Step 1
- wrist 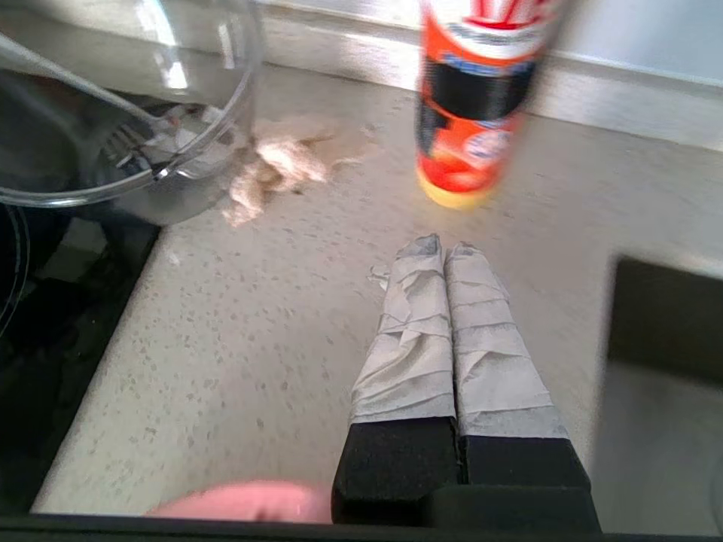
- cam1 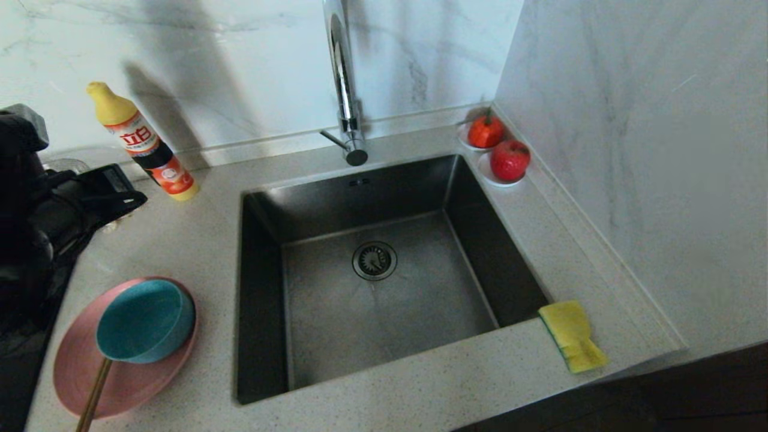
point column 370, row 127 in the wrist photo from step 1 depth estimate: 35cm.
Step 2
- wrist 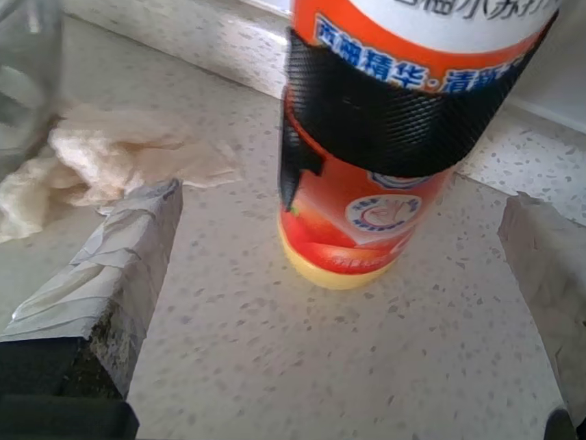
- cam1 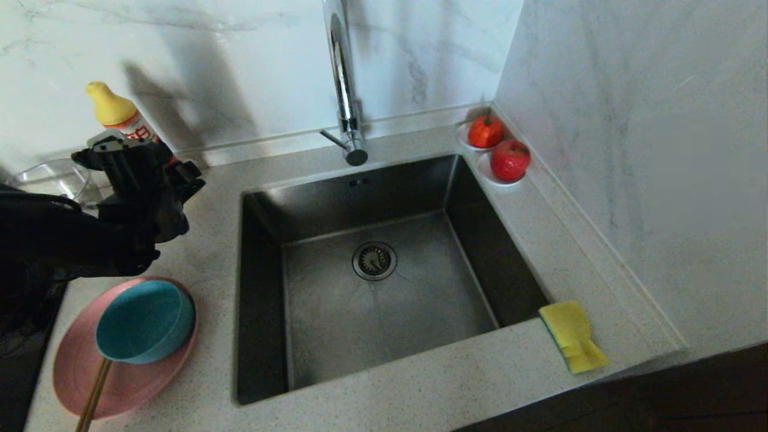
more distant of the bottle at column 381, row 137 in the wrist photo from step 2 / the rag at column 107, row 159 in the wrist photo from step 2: The rag.
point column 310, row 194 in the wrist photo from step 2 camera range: 13cm.
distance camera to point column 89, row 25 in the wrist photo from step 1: 38cm.
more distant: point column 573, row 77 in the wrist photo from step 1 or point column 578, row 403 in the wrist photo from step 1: Point column 573, row 77 in the wrist photo from step 1.
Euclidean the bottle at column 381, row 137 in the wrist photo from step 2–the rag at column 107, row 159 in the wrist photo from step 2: 13cm.
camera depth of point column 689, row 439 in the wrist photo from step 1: 27cm.
